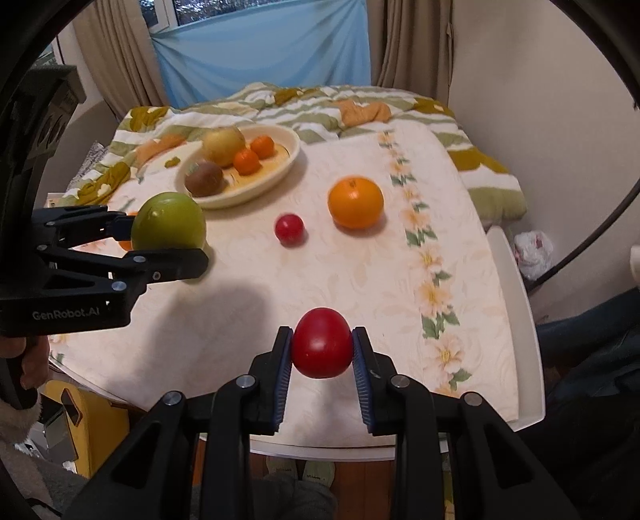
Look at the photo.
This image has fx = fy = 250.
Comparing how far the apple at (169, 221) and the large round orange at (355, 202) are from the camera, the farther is the large round orange.
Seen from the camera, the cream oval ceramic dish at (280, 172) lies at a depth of 27.8 cm.
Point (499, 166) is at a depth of 44.2 cm.
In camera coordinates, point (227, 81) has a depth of 112.8 cm.
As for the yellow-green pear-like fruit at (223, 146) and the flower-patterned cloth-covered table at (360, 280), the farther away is the yellow-green pear-like fruit.
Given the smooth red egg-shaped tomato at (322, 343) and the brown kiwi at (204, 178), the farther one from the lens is the brown kiwi.
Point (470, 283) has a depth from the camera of 21.2 cm.
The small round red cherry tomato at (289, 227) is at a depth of 24.4 cm.
